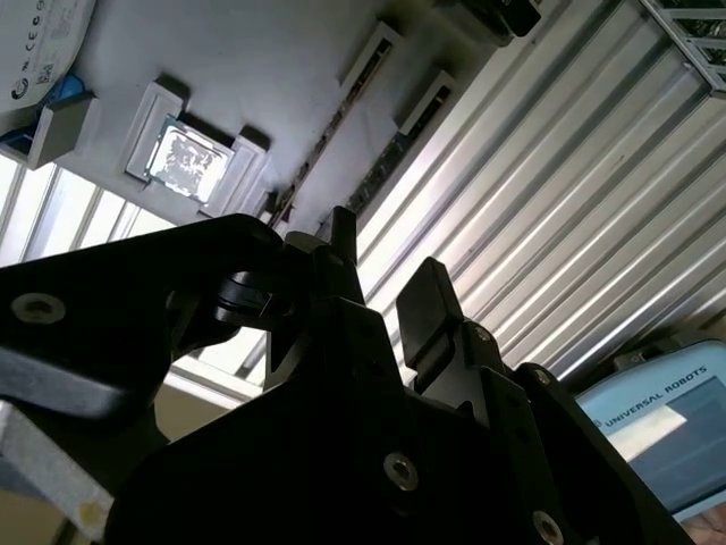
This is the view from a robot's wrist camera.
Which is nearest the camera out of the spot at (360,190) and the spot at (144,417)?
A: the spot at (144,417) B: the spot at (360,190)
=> A
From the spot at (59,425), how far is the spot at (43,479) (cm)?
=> 0.8 centimetres
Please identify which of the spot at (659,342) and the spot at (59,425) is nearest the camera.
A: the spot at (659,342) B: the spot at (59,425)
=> B
